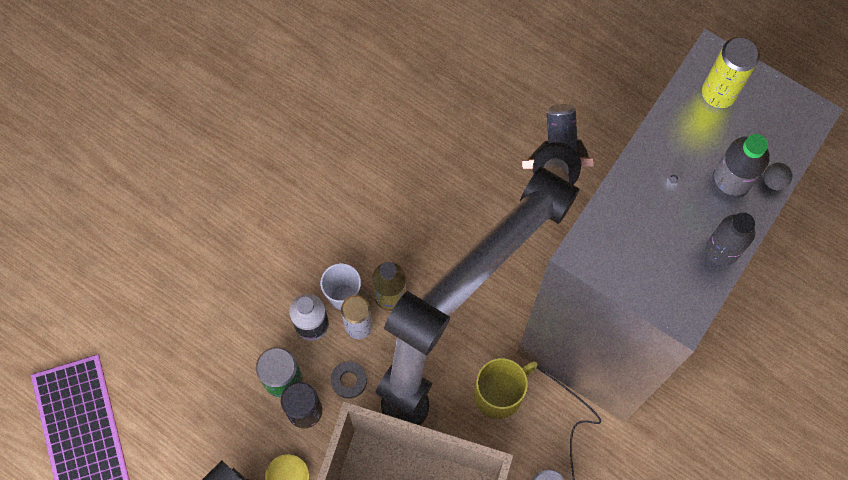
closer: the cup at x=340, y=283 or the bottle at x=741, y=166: bottle
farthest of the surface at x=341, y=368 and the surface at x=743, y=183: surface at x=341, y=368
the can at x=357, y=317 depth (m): 2.21
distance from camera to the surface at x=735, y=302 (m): 2.35
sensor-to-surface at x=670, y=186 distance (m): 1.77
